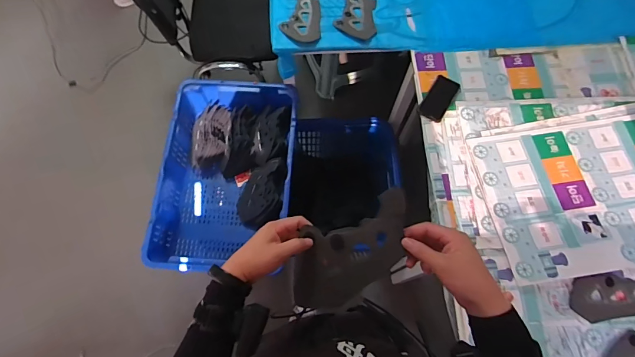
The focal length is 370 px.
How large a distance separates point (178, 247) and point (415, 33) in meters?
1.068

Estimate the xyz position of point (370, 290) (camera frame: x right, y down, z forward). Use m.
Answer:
(0.234, 0.501, 1.663)

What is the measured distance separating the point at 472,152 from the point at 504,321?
63.3 centimetres

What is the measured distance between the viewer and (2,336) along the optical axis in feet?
4.949

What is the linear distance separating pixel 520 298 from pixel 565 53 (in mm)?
777

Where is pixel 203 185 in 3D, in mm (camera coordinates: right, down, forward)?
(-426, 28, 1364)

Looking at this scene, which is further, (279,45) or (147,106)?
(147,106)

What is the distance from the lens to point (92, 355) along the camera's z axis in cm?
162.1

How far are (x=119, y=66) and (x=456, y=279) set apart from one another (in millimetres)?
1808

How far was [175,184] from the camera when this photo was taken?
1309mm

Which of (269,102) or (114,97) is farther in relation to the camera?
(114,97)

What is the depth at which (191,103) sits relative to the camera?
4.456ft

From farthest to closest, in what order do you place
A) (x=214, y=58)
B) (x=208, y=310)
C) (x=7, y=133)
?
(x=7, y=133), (x=214, y=58), (x=208, y=310)

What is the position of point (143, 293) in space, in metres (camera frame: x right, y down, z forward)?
(-0.869, 0.572, 1.812)

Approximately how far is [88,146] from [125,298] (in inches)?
30.35

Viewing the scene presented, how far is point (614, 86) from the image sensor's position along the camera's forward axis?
1.203 m

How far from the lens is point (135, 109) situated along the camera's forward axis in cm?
183.9

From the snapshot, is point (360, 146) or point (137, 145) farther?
point (137, 145)

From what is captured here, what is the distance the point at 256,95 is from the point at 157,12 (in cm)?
46.9

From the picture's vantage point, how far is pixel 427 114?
1082 millimetres

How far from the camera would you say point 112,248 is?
5.930ft

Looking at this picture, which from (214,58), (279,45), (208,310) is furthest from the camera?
(214,58)

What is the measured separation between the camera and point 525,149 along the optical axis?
1058mm
